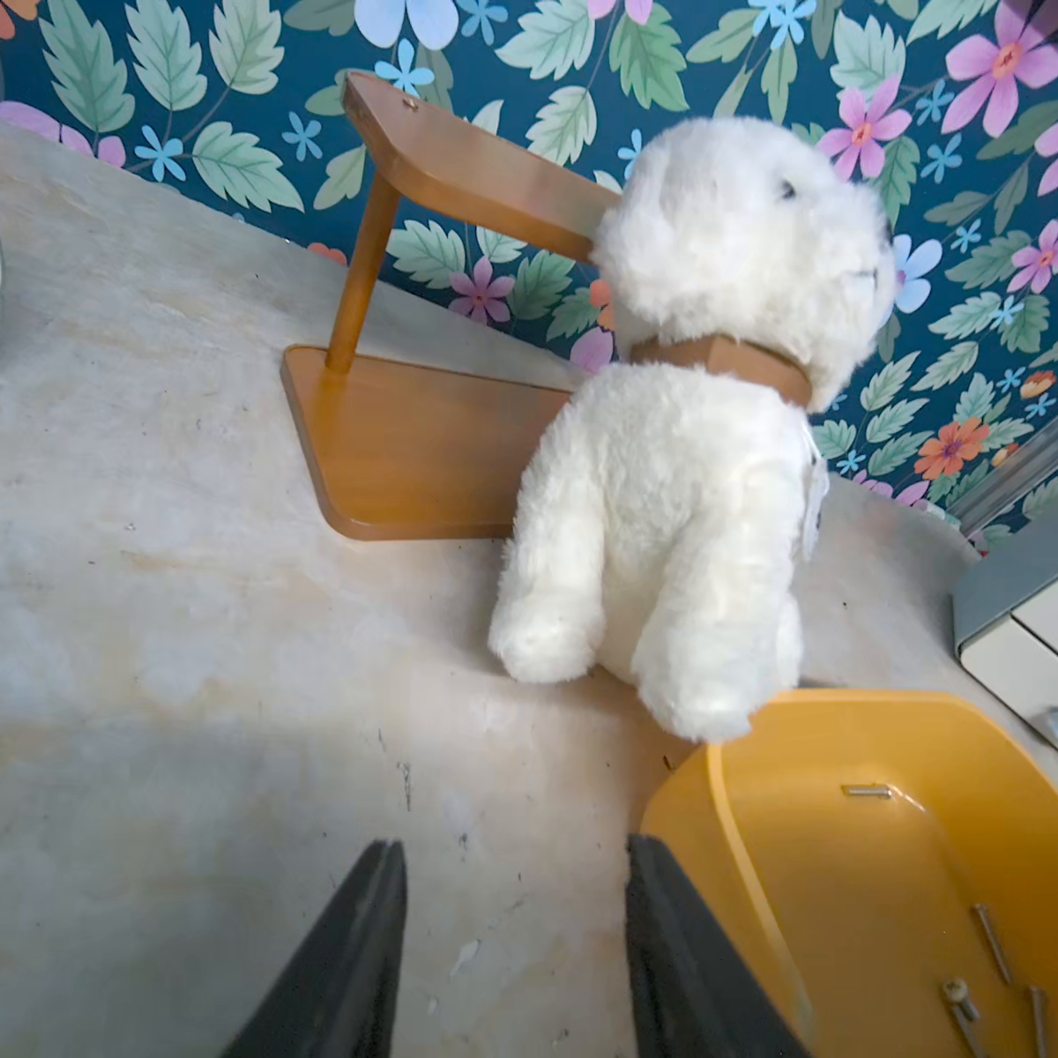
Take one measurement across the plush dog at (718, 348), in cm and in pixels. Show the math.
Physical span ≈ 20.2 cm
Edge pixels: (634, 684), (774, 126)
Span in the image = sqrt((774 - 634)^2 + (684 - 126)^2) = 575 px
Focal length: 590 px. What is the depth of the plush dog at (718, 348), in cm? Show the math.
Distance from the camera = focal length * physical span / span in the image = 590 * 20.2 / 575 = 20.7 cm
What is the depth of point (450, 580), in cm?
29.2
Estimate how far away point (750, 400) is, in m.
0.221
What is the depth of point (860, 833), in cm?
30.2
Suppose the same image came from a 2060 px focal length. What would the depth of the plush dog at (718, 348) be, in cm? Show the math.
Distance from the camera = focal length * physical span / span in the image = 2060 * 20.2 / 575 = 72.4 cm
